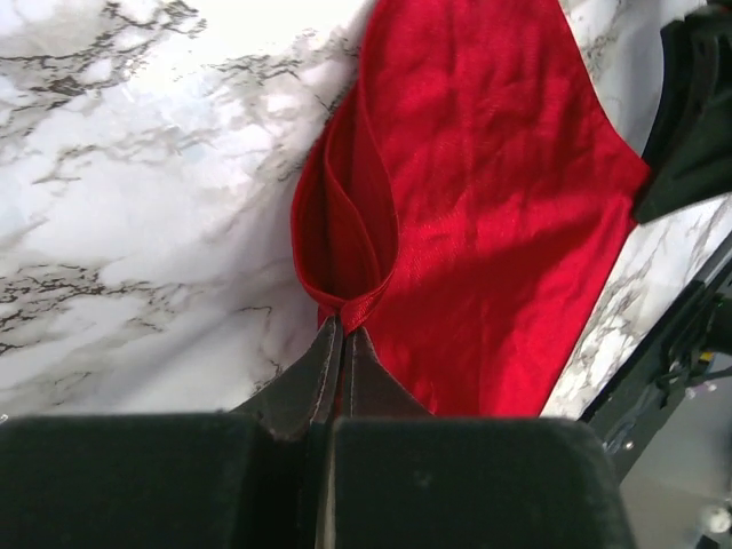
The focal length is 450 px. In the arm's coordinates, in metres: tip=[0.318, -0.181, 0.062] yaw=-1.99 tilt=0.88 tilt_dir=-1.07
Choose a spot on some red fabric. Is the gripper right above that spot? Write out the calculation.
Red fabric: pixel (471, 182)
Going straight down, the gripper lands at: (287, 305)
Gap right in the image ~ 0.107 m
Gap up in the image ~ 0.050 m
Image right, in the arm's axes = (cos(yaw), sin(yaw)) = (cos(-1.99), sin(-1.99)) = (-0.407, -0.913)
Image up, in the arm's axes = (-sin(yaw), cos(yaw)) = (0.913, -0.407)
Move = gap right * image right + gap up * image up = 0.107 * (-0.407, -0.913) + 0.050 * (0.913, -0.407) = (0.002, -0.118) m
Target = tip + move = (0.318, -0.181) + (0.002, -0.118) = (0.320, -0.299) m
Distance to move = sqrt(0.002**2 + (-0.118)**2) = 0.118 m
Lined up (within 0.02 m)? 0.118 >= 0.02, so no
